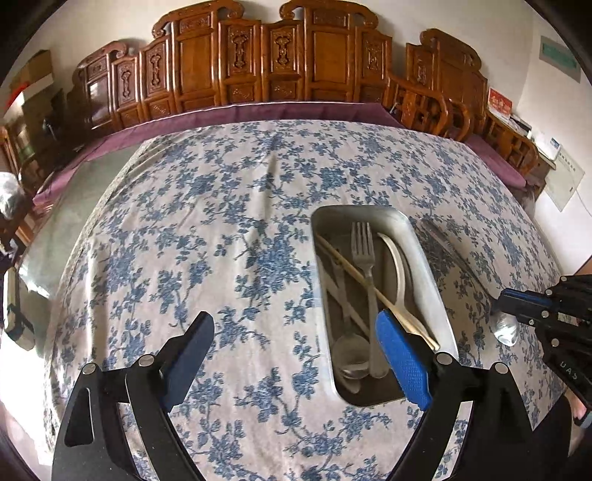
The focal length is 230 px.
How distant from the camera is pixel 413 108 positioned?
0.759m

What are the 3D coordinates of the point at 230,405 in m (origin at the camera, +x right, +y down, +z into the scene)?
(-0.062, 0.145, 0.173)

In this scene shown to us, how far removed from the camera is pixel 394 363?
3.46 inches

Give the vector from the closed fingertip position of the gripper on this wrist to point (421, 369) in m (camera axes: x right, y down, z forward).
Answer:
(0.047, 0.009, -0.063)

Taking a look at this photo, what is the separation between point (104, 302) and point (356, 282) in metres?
0.330

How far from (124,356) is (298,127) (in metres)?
0.571

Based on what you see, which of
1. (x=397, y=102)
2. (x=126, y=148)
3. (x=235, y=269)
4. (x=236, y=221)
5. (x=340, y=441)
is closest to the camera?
(x=340, y=441)

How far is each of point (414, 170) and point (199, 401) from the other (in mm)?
533

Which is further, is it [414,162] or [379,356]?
[414,162]

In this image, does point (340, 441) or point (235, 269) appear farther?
point (235, 269)

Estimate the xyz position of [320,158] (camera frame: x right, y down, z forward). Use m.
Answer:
(0.048, -0.181, 0.415)

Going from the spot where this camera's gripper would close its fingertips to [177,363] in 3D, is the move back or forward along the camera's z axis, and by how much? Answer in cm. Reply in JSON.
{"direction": "back", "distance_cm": 5.9}

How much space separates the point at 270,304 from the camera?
23.9 cm

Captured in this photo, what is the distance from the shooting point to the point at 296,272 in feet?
0.867

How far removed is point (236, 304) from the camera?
0.237m

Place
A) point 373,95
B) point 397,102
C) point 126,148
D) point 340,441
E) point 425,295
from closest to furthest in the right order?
1. point 340,441
2. point 425,295
3. point 126,148
4. point 397,102
5. point 373,95

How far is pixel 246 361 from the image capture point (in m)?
0.201

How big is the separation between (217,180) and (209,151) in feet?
0.402

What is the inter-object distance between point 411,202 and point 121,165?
670 millimetres

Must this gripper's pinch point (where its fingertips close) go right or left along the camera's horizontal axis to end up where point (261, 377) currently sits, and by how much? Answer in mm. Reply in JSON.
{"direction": "left", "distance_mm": 33}

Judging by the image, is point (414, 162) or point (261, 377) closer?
point (261, 377)

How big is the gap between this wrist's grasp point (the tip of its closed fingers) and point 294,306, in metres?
0.110

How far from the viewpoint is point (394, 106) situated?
2.975 feet

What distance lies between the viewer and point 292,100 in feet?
3.276

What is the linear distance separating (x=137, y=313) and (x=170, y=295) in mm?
53

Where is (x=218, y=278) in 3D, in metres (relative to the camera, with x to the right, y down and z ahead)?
(-0.090, 0.032, 0.255)

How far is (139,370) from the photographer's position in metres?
0.062
